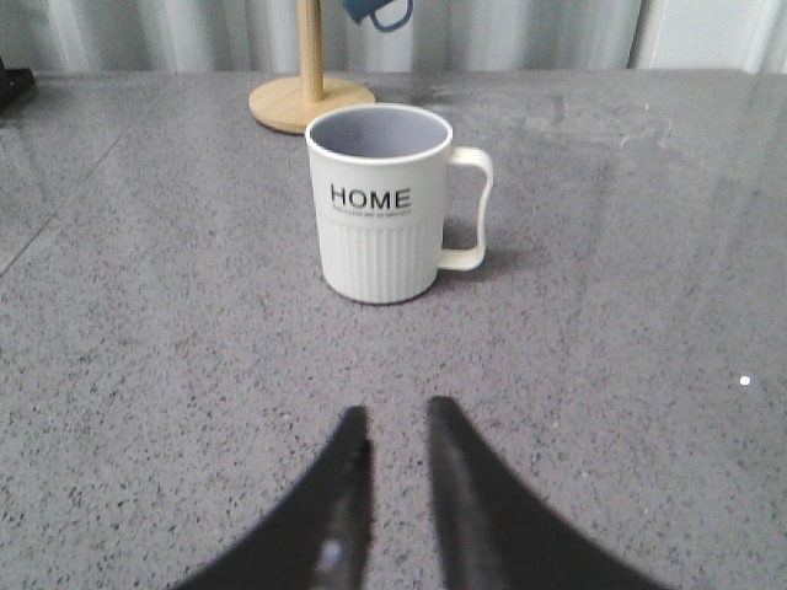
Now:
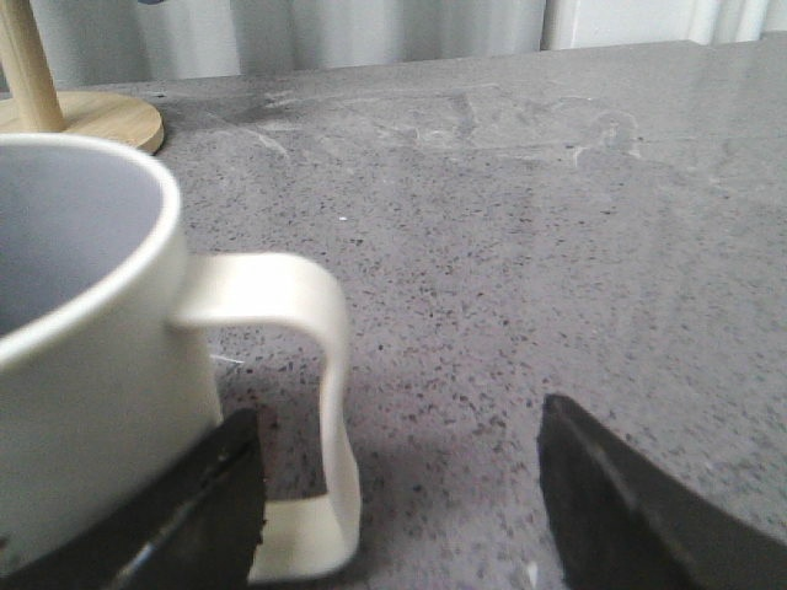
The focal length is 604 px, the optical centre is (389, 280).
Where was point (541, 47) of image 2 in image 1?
[628, 65]
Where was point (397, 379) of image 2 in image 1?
[500, 229]
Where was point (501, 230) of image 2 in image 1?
[565, 176]
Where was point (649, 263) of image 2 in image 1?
[642, 199]
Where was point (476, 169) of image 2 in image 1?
[559, 143]
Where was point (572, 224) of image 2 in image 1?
[606, 177]
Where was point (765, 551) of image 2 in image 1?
on the gripper
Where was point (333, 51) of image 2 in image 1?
[475, 58]
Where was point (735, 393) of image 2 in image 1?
[657, 251]
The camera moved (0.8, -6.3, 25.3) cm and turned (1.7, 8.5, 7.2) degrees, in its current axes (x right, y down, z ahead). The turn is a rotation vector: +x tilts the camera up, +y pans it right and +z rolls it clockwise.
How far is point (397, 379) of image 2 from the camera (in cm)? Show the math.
In image 1: (500, 229)
Lens distortion: small
Corrected for the turn = (500, 229) rotated by (-1.7, -8.5, -7.2) degrees = (403, 240)
Parallax in y = 240 - 379 = -139 px
Pixels from centre = 240 - 280 = -40 px
Depth = (focal length * move down - pixels from centre * move ahead) / parallax = (604 * (-6.3) - (-40) * 25.3) / (-139) = (-3805.2 - (-1012)) / (-139) = -2793.2 / (-139) = 20.1 cm
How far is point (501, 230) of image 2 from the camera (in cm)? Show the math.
In image 1: (565, 176)
Lens distortion: small
Corrected for the turn = (565, 176) rotated by (-1.7, -8.5, -7.2) degrees = (458, 182)
Parallax in y = 182 - 230 = -48 px
Pixels from centre = 182 - 280 = -98 px
Depth = (focal length * move down - pixels from centre * move ahead) / parallax = (604 * (-6.3) - (-98) * 25.3) / (-48) = (-3805.2 - (-2479.4)) / (-48) = -1325.8 / (-48) = 27.6 cm
